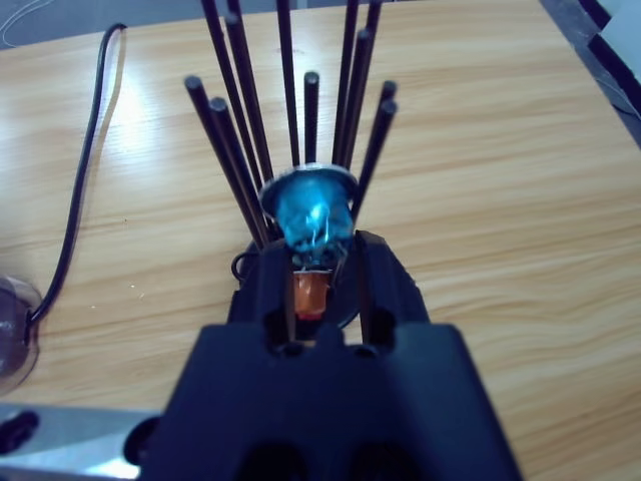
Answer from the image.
Please tell me the depth of the orange capsule at (310, 295) as seen from the camera. No need to be exact.
About 7 inches.
Please tell me the depth of the spot at pixel (408, 245) as seen from the camera. No need to be exact.
About 11 inches.
Please tell me the depth of the spot at pixel (353, 308) as seen from the camera. No need to be exact.
About 10 inches.
Please tell me the depth of the spot at pixel (72, 208) as seen from the camera. No need to be exact.
About 10 inches.
Please tell me the depth of the spot at pixel (471, 272) as seen from the camera. No need to be exact.
About 10 inches.
